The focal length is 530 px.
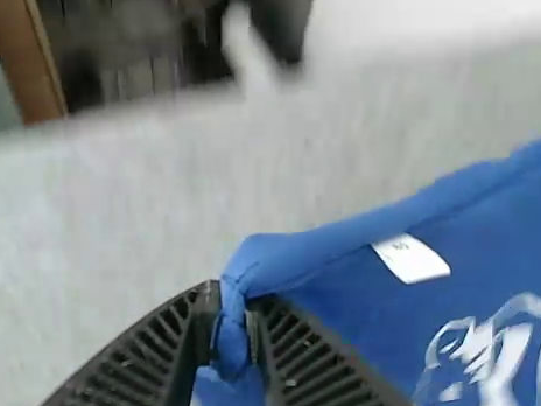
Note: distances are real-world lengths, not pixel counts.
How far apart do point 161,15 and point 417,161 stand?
1.471 meters

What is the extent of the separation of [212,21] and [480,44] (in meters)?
1.228

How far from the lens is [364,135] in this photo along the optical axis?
1.753 feet

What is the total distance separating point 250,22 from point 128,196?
1245mm

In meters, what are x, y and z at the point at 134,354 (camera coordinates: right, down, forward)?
(-0.025, 0.028, 0.099)

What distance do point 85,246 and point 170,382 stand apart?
352 millimetres

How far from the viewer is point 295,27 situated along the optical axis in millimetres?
1326

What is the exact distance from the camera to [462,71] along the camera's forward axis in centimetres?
61.5

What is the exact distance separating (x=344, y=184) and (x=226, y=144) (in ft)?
0.384

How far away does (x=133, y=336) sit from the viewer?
0.102 metres

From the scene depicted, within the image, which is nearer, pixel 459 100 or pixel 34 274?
pixel 34 274

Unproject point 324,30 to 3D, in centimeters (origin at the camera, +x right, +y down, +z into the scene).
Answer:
(12.2, -38.7, 120.5)

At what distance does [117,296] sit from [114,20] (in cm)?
154.6

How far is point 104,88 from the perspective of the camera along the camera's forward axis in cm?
158.1

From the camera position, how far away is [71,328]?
0.382 meters

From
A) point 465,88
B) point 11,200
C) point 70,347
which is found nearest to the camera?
point 70,347

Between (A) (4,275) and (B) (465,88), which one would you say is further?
(B) (465,88)

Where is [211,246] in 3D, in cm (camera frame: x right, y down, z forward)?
(-4.9, 3.6, 43.7)

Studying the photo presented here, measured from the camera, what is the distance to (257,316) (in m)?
0.114

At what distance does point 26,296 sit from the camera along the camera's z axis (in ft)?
1.280

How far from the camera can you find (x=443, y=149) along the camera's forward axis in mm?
537

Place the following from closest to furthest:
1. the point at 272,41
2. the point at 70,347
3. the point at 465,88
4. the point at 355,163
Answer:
the point at 70,347, the point at 355,163, the point at 465,88, the point at 272,41

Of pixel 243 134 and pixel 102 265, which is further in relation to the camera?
pixel 243 134
